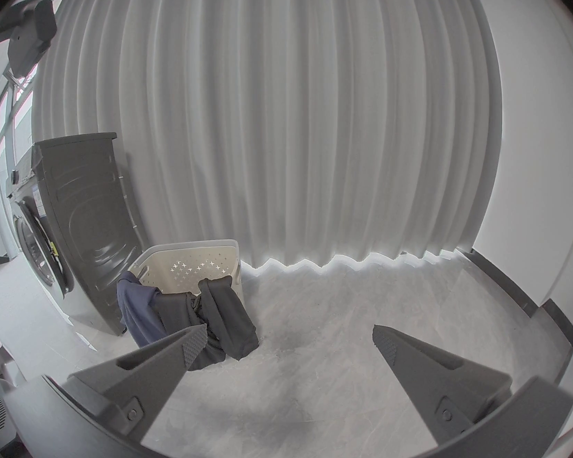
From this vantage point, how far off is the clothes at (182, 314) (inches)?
16.4 inches
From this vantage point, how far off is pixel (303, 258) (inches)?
42.3 inches
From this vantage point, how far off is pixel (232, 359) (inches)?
21.6 inches
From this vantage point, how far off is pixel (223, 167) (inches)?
32.6 inches
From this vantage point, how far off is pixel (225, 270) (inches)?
27.3 inches
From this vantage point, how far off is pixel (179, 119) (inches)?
28.8 inches
